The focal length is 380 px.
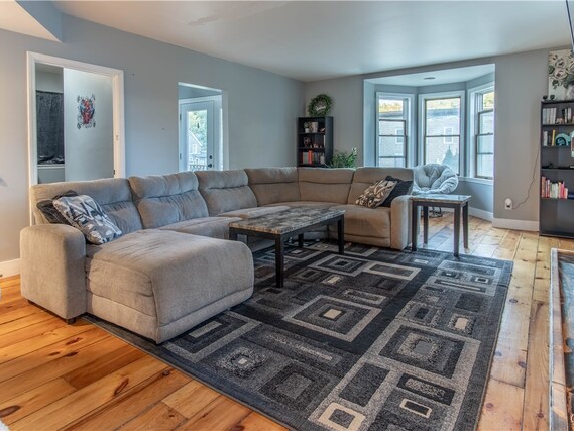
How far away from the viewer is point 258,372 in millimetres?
1908

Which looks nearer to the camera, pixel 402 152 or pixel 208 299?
pixel 208 299

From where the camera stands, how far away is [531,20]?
410 centimetres

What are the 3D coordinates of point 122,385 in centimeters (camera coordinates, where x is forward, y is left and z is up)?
(183, 78, -80)

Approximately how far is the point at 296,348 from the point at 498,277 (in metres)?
2.17

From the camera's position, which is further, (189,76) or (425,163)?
(425,163)

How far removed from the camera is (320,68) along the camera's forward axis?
6268mm

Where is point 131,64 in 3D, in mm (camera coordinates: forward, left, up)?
(4449, 1795, 1748)

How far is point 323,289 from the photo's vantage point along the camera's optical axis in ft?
10.00

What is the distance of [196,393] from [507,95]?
574 centimetres

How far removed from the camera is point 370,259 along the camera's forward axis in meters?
3.86

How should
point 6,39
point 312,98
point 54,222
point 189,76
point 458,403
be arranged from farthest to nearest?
point 312,98 → point 189,76 → point 6,39 → point 54,222 → point 458,403

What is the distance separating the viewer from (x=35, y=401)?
1.72 m

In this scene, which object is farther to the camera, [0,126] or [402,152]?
[402,152]

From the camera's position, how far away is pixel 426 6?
3714mm

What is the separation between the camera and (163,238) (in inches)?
109

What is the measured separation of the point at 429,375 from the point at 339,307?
0.90 meters

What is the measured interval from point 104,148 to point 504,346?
4573 millimetres

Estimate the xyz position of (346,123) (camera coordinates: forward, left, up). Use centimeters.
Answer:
(707, -110, 169)

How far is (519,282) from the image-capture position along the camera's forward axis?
3221 millimetres

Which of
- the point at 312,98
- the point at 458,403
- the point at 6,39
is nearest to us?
the point at 458,403

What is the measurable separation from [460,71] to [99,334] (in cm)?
622

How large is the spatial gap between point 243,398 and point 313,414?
32cm
